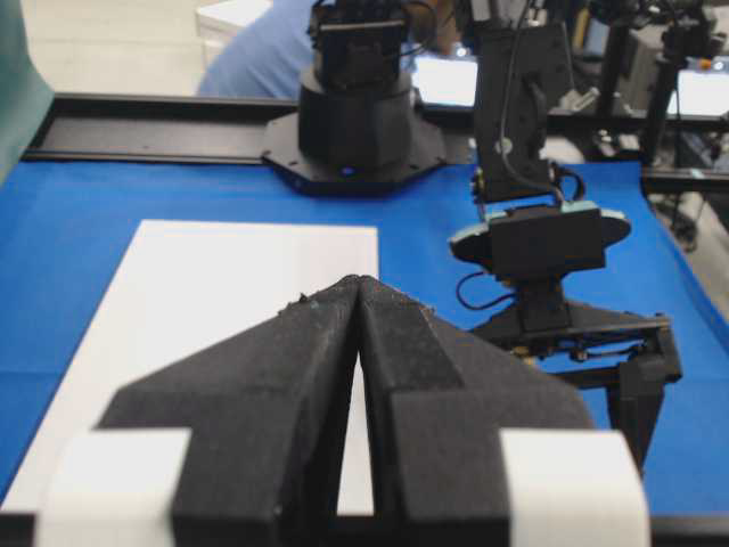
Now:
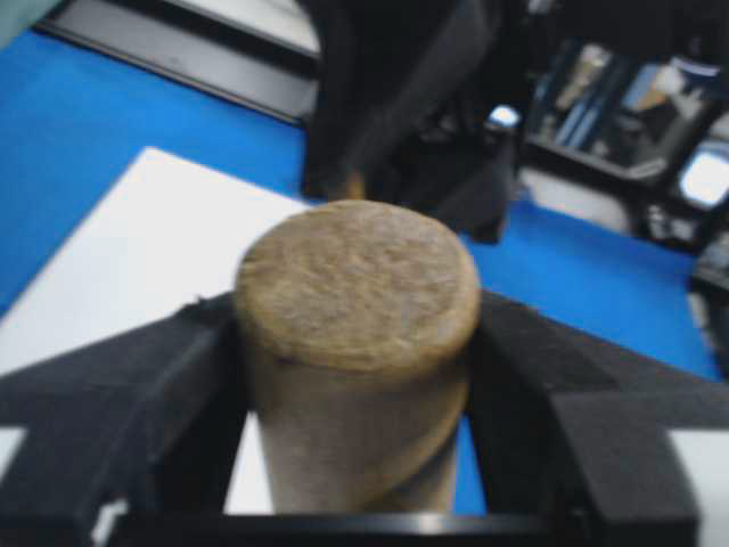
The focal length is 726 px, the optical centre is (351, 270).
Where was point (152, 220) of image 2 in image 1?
[161, 275]
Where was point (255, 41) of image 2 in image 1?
[210, 108]
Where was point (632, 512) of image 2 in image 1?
on the gripper
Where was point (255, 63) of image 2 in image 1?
[216, 126]
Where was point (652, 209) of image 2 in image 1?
[600, 133]
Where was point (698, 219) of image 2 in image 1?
[644, 128]
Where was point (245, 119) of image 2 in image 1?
[218, 173]
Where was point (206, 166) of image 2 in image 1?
[196, 221]
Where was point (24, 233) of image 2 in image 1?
[62, 315]
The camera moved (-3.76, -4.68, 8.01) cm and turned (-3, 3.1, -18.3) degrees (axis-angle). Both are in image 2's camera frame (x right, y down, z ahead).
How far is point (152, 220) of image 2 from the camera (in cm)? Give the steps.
In image 1: (161, 275)
Lens distortion: small
Without the rotation = (161, 275) rotated by (3, -3.1, 18.3) degrees = (133, 170)
Disparity in y = 170 − 220 = -50 px
Pixels from centre = 170 − 270 = -100 px
Depth = (focal length × move down − pixels from centre × move ahead) / disparity = (726 × (-4.68) − (-100) × 8.01) / (-50) = (-3397.68 − (-801)) / (-50) = -2596.68 / (-50) = 51.9 cm
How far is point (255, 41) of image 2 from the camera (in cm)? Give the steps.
In image 1: (210, 108)
Lens distortion: small
Without the rotation = (210, 108) rotated by (3, -3.1, 18.3) degrees = (233, 23)
Disparity in x = 233 − 255 = -22 px
Pixels from centre = 233 − 351 = -118 px
Depth = (focal length × move right − pixels from centre × move ahead) / disparity = (726 × (-3.76) − (-118) × 8.01) / (-22) = (-2729.76 − (-945.18)) / (-22) = -1784.58 / (-22) = 81.1 cm
